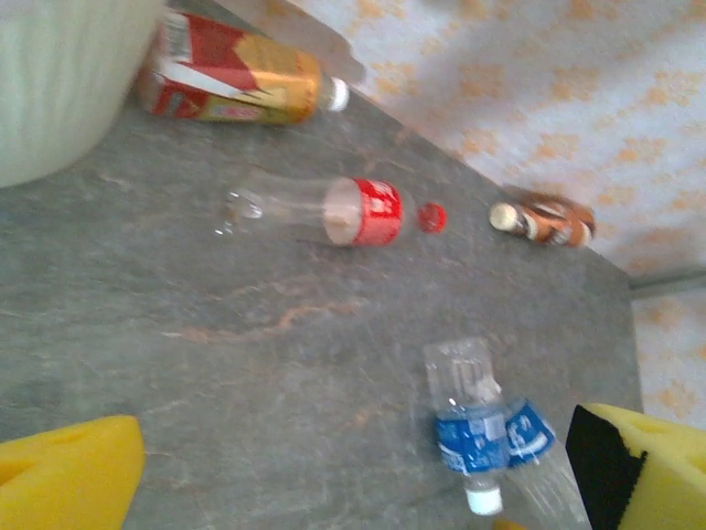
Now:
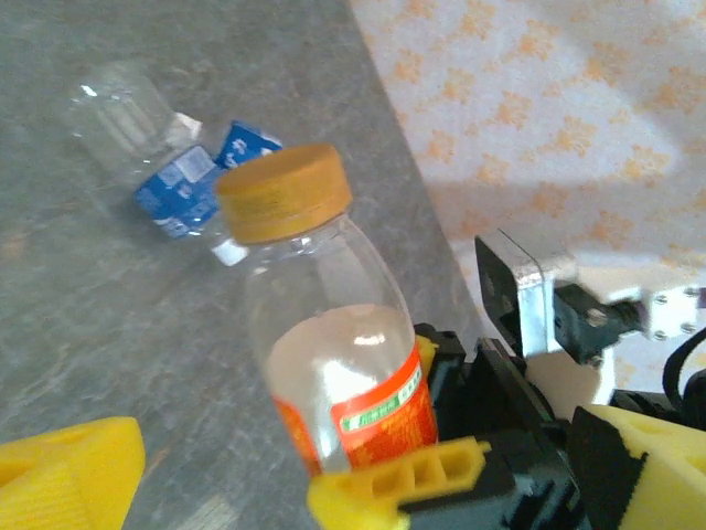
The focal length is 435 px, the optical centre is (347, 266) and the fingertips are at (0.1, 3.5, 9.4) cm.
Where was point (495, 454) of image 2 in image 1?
out of view
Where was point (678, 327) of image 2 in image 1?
out of view
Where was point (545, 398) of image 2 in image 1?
out of view
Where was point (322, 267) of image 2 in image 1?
out of view
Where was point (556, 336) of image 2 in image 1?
out of view
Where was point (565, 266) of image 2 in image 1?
out of view
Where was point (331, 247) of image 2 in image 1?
out of view
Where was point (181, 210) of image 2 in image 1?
[468, 452]
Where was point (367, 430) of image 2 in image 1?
out of view
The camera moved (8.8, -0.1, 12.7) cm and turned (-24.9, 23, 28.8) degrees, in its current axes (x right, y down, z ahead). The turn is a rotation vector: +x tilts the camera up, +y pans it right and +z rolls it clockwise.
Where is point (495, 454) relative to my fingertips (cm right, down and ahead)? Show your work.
In image 1: out of view, so can't triangulate
Estimated depth ~ 15.1 cm
Right of the camera = (x - centre x) * depth / focal length = (495 - 347) * 15.1 / 435 = 5.1 cm
Down from the camera = (y - centre y) * depth / focal length = (454 - 266) * 15.1 / 435 = 6.5 cm
Offset = (right, down, depth) - fingertips = (5.1, 6.5, 15.1) - (0.1, 3.5, 9.4) = (5.0, 3.0, 5.7) cm
Would closing now pinch that exact spot? no
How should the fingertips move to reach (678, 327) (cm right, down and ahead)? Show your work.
In image 1: out of view, so can't triangulate
Estimated depth ~ 14.1 cm
Right of the camera ~ 10.9 cm
Down from the camera ~ 2.0 cm
Offset = (right, down, depth) - fingertips = (10.9, 2.0, 14.1) - (0.1, 3.5, 9.4) = (10.8, -1.5, 4.7) cm
Would closing now pinch that exact spot? no
